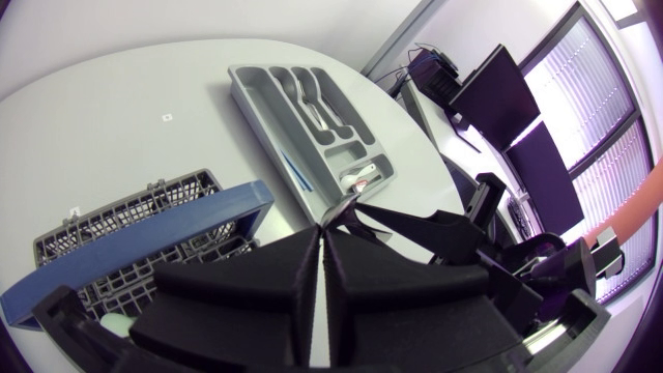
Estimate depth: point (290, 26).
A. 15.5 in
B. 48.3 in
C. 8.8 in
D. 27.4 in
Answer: D
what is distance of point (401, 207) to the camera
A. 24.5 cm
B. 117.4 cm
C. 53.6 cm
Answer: C
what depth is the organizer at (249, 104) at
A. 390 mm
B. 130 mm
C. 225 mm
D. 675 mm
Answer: A
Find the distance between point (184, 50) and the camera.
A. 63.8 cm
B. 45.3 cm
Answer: B
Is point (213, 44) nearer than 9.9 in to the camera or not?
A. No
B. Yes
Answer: A
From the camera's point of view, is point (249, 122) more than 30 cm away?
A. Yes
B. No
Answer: A
